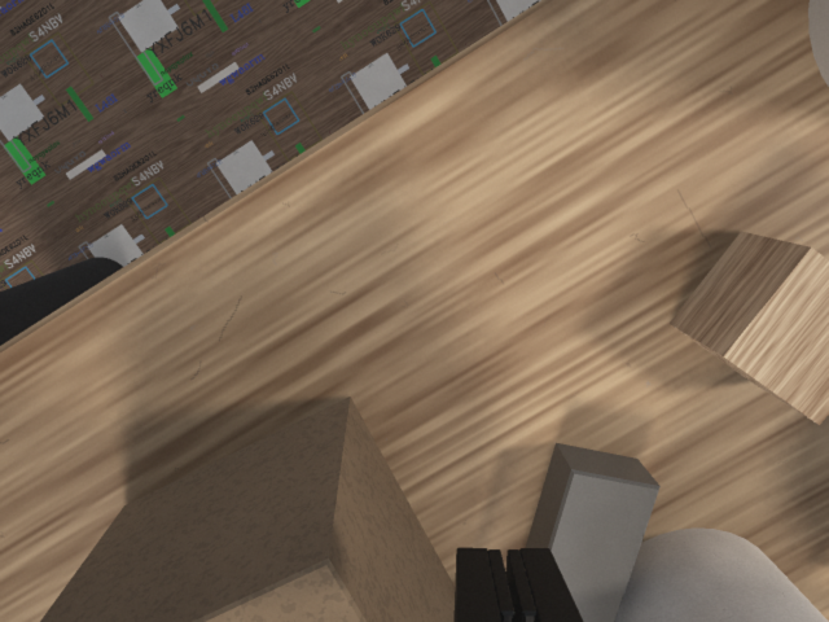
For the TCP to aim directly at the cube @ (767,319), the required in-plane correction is 8.5 centimetres right and 2.8 centimetres up.
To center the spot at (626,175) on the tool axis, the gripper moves 5.4 centimetres right and 6.5 centimetres up.
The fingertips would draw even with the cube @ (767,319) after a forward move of 8.0 centimetres.
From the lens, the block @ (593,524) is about 22.0 centimetres away.
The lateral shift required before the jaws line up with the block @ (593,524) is 4.4 centimetres right.
